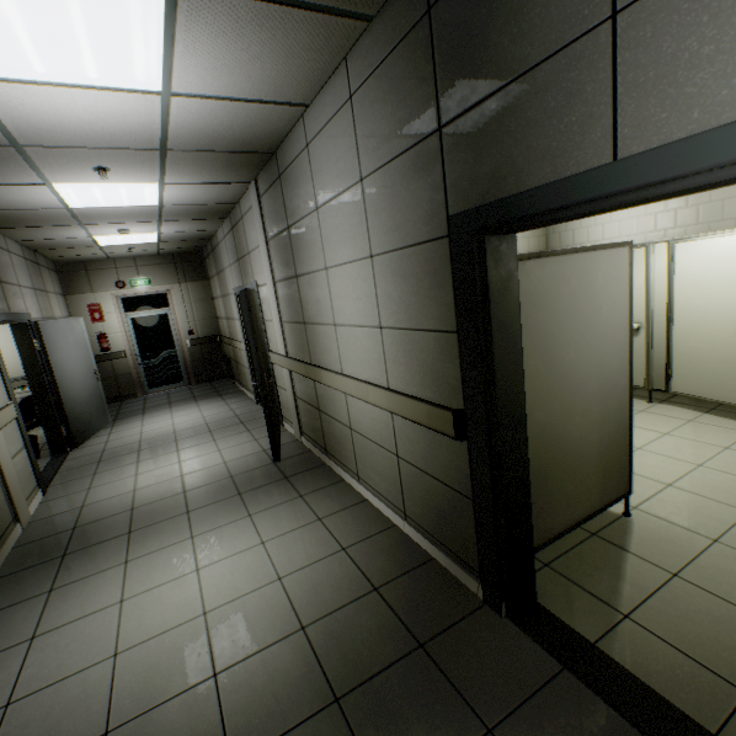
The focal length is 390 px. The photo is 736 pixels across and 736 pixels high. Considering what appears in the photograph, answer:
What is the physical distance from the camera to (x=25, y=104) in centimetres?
244

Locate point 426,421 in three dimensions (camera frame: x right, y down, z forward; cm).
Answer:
(36, 33, 244)

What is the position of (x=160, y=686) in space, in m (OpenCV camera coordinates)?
(-1.11, 1.69, 2.10)

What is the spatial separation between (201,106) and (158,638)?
3502mm

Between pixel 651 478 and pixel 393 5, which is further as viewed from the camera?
pixel 651 478

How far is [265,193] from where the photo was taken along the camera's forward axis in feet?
14.5

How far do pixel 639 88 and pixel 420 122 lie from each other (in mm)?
1073

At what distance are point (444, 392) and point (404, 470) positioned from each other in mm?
920

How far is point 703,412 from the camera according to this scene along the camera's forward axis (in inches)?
176

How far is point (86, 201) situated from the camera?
14.9ft

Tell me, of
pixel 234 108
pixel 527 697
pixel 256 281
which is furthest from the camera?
pixel 256 281

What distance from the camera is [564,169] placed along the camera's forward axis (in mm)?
1385

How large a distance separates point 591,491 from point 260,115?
11.9 feet

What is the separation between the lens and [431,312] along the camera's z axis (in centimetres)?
223

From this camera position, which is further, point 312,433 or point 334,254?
point 312,433

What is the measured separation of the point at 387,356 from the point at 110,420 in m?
7.01

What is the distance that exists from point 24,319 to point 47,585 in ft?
13.5

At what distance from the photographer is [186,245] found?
8643 millimetres

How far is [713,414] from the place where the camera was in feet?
14.4

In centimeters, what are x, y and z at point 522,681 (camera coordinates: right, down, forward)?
(73, 149, 187)

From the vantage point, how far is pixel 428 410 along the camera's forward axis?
7.83 ft

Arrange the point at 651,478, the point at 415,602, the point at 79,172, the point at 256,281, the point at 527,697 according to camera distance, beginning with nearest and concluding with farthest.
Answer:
1. the point at 527,697
2. the point at 415,602
3. the point at 651,478
4. the point at 79,172
5. the point at 256,281

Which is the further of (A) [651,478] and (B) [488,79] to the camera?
(A) [651,478]
